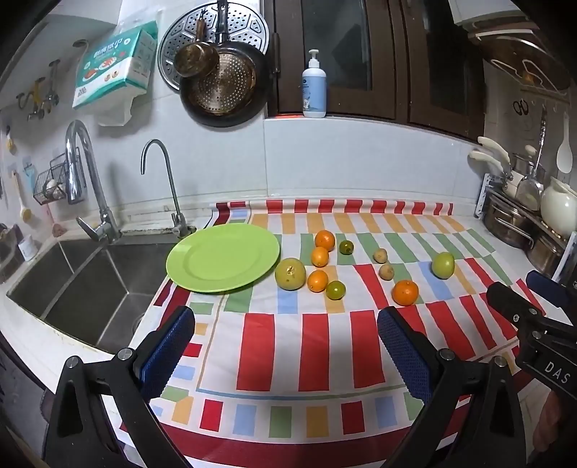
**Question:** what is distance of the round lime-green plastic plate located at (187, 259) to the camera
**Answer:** 40.8 cm

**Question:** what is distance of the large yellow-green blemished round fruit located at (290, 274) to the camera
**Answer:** 32.2 cm

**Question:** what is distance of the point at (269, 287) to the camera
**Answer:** 35.0 cm

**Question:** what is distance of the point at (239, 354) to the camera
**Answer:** 24.8 cm

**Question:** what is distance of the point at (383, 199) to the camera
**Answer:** 56.2 cm

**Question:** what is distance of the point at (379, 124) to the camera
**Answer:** 47.0 cm

